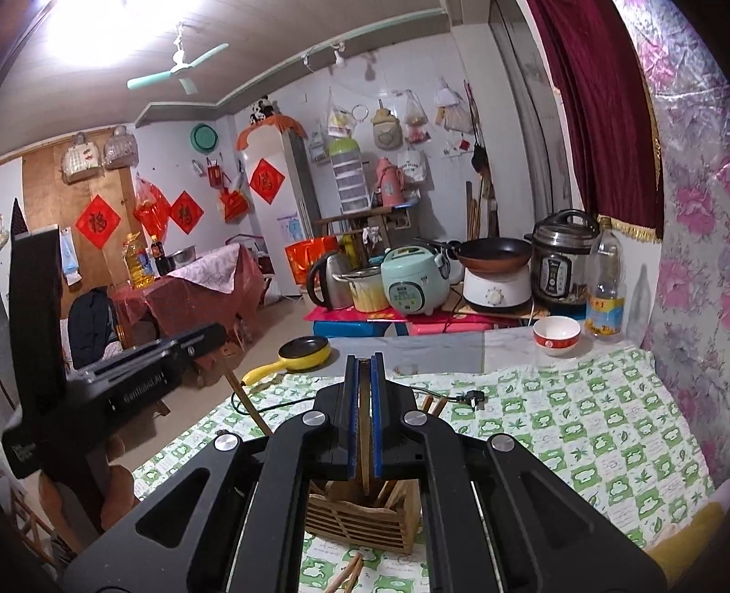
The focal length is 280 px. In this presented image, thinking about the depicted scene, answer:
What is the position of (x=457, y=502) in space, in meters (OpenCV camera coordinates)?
(0.020, 0.046, 0.046)

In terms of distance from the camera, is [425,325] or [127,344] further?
[127,344]

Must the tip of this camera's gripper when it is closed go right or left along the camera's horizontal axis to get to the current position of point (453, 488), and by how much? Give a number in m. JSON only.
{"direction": "right", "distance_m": 0.019}

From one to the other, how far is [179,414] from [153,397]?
68.50 inches

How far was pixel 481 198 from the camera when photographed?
6.619 feet

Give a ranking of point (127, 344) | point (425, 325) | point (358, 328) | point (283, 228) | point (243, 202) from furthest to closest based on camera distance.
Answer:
1. point (243, 202)
2. point (283, 228)
3. point (127, 344)
4. point (358, 328)
5. point (425, 325)

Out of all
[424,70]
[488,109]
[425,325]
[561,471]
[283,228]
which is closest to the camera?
[561,471]

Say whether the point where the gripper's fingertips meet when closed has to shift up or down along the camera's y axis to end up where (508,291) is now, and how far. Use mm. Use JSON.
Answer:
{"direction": "up", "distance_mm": 39}

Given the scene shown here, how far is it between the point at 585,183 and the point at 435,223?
1680 millimetres

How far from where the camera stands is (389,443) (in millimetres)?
72

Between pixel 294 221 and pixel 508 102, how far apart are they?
6.738 feet

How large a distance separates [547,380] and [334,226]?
7.544 feet

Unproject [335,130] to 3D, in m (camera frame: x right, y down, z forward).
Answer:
(-0.276, -1.468, 2.231)

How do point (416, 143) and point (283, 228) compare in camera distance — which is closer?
point (416, 143)

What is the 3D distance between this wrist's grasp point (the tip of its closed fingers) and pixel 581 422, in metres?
0.432

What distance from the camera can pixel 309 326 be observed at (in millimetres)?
2132

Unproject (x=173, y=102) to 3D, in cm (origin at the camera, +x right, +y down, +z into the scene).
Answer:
(-171.7, -170.1, 162.7)

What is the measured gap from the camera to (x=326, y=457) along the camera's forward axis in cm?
6.7

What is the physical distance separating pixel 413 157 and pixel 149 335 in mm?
2565

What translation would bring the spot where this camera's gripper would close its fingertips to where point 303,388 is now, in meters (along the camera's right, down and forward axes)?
(-0.148, 0.191, 0.496)

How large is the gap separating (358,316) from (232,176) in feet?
8.530

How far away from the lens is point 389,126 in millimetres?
2039

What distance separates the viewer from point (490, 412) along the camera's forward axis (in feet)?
1.395

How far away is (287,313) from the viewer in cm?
250.3

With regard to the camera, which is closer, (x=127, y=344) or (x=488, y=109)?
(x=127, y=344)

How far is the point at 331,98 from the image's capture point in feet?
6.979

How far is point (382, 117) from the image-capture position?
203.2 centimetres
